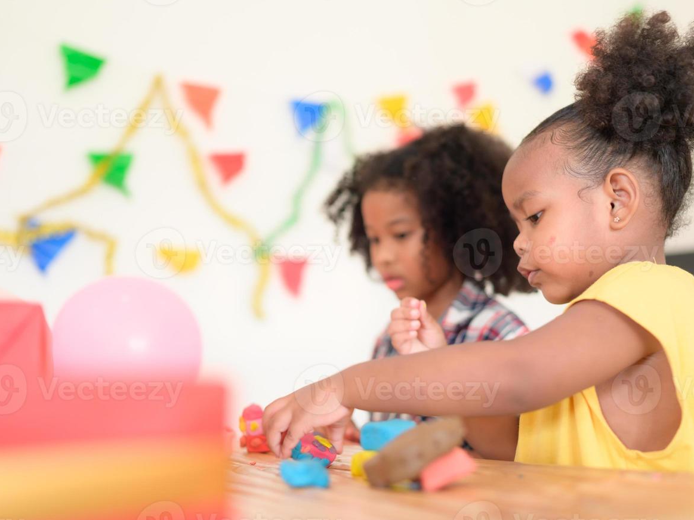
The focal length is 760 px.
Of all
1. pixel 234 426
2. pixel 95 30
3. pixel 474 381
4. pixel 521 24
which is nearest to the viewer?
pixel 474 381

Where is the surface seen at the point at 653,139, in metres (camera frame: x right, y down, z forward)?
(0.35, -0.14, 0.87)

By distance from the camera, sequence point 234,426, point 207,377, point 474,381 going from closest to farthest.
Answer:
point 207,377 < point 474,381 < point 234,426

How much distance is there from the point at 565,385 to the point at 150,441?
368mm

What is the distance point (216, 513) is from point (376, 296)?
196 cm

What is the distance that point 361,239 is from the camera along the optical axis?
177 cm

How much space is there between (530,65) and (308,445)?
214cm

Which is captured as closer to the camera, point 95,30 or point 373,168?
point 373,168

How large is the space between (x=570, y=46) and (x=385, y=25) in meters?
0.70

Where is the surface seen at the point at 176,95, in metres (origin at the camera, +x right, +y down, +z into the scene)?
(-0.47, -0.45, 2.09)

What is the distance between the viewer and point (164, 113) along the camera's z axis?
2075 millimetres

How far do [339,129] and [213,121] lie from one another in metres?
0.40

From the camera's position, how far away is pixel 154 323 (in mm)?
1255

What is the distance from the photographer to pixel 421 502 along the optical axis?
42 cm

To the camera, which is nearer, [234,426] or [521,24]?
[234,426]

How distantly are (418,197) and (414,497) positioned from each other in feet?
3.64

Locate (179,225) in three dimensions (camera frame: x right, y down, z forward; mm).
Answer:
(-455, -95, 2081)

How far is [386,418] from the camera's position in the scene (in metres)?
1.29

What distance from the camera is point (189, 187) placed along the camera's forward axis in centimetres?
210

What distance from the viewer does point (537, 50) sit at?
2625mm

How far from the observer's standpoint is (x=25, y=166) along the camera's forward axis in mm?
1898

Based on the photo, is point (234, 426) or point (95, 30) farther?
point (95, 30)

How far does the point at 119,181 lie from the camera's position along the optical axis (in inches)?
79.1
